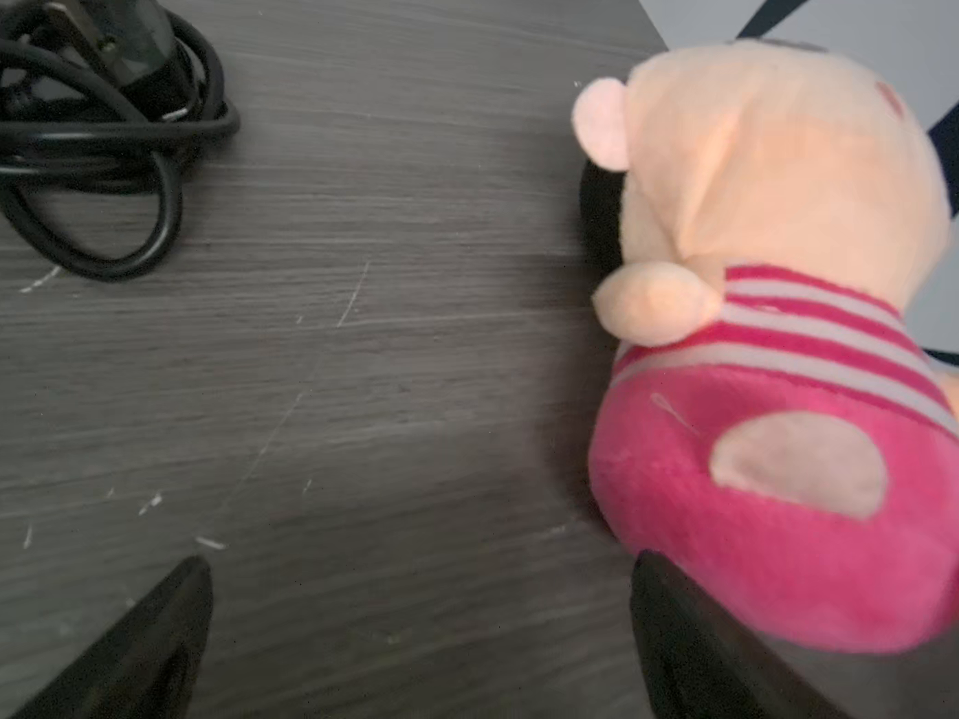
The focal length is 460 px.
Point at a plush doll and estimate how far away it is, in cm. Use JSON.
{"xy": [794, 324], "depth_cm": 11.4}
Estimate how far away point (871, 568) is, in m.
0.093
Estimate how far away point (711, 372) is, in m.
0.112
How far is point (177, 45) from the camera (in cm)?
16.1
